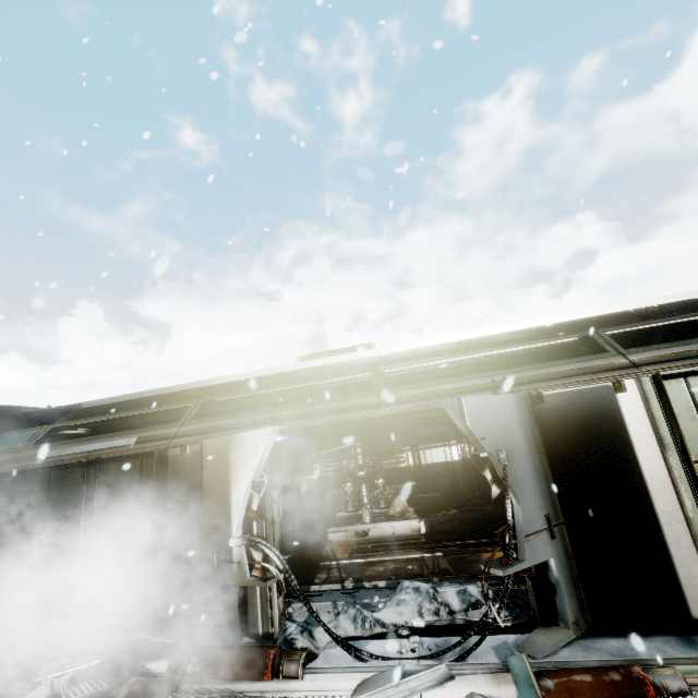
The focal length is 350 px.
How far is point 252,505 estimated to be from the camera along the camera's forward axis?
485cm

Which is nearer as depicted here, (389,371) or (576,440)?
(576,440)

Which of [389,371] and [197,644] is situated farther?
[389,371]

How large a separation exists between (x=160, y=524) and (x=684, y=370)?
757 cm

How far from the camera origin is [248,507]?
490 cm

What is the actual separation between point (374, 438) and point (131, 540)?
890 cm

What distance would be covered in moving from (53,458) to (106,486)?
1700 mm

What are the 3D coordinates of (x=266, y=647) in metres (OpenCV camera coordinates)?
(-0.97, 3.50, 4.09)

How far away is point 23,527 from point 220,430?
3.56 meters

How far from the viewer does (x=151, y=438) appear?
6.15 m

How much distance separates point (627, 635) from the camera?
3750 mm

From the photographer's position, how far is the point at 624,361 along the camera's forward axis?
16.2ft

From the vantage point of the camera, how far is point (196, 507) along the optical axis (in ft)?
17.7

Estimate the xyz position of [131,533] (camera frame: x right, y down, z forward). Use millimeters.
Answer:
(-3314, 2816, 5316)

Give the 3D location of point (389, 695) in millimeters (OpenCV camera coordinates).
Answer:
(382, 3230, 3256)

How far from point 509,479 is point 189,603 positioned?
16.0ft

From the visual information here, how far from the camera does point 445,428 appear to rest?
41.5ft

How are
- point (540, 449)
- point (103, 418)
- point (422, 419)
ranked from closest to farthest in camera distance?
point (540, 449)
point (103, 418)
point (422, 419)

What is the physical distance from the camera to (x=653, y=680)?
309 cm

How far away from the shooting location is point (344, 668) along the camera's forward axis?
12.6ft

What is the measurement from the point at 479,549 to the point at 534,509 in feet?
17.2

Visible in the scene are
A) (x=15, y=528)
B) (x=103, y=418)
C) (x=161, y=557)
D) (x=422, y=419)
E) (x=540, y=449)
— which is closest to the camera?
(x=540, y=449)

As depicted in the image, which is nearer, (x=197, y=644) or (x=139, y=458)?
(x=197, y=644)
